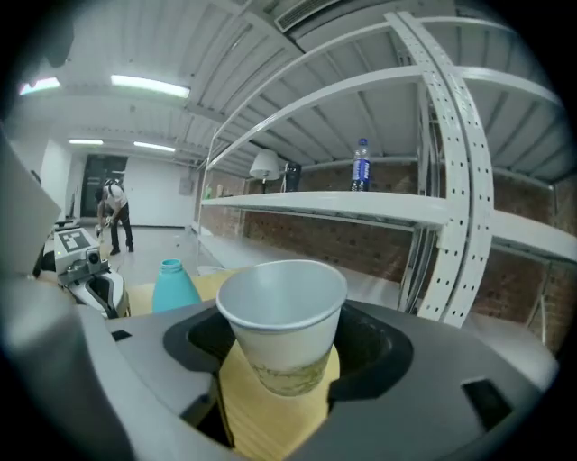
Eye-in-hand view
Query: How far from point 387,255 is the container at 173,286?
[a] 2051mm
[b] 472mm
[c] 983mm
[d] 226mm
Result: c
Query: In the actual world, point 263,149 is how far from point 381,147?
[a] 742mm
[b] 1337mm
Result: a
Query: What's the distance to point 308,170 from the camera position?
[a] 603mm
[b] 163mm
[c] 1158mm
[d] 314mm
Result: c
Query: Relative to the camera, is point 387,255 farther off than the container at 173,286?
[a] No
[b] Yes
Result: b
